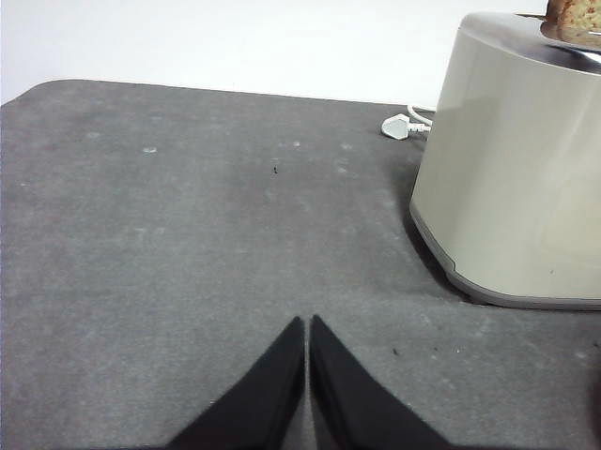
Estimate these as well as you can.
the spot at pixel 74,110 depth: 57.3 centimetres
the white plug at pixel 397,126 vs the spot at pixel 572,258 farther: The white plug at pixel 397,126
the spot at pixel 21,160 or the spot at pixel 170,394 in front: The spot at pixel 170,394
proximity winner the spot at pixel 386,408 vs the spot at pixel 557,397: The spot at pixel 386,408
